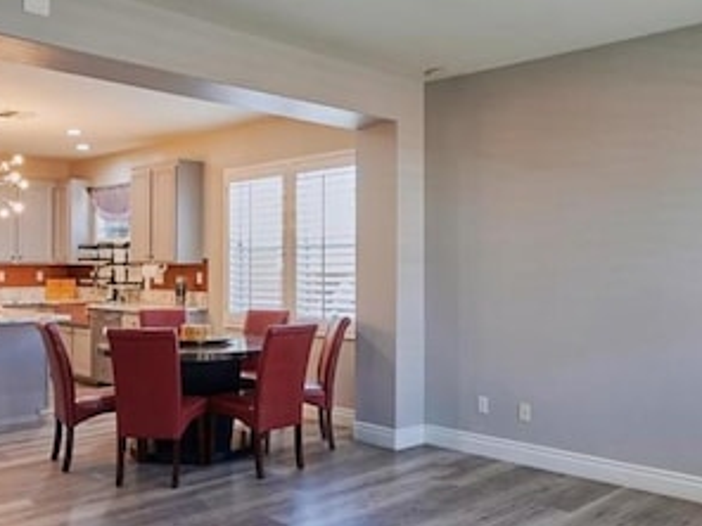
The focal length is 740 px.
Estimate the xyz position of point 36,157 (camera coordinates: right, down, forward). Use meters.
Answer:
(-4.18, -1.40, 9.64)

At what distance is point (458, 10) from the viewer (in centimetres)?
419

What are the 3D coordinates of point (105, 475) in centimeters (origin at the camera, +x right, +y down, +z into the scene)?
(-164, 142, 483)

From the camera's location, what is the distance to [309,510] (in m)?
4.17

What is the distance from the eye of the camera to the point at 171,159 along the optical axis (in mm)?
8171

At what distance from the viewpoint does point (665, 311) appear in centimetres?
460

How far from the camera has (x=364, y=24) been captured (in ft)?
14.5

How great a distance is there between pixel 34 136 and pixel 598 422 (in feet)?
21.5

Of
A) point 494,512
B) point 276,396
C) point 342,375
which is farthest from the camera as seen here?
point 342,375

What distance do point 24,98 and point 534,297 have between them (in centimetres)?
458

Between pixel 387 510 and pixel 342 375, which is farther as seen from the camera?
pixel 342 375

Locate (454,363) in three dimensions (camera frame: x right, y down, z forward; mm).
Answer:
(782, 772, 5638)

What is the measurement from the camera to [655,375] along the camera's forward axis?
464 centimetres

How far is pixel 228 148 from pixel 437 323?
3361mm

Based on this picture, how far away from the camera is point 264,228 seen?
24.5ft

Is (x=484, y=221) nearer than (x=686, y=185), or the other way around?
(x=686, y=185)

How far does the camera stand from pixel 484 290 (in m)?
5.45

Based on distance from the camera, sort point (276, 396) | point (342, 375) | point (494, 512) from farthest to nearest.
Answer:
point (342, 375)
point (276, 396)
point (494, 512)

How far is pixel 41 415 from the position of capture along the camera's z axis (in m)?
6.46

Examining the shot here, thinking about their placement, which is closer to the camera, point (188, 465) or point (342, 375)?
point (188, 465)

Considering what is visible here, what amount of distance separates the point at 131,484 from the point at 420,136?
3.33m

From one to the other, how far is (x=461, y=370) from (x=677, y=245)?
5.92ft

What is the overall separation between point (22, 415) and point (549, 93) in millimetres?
5054
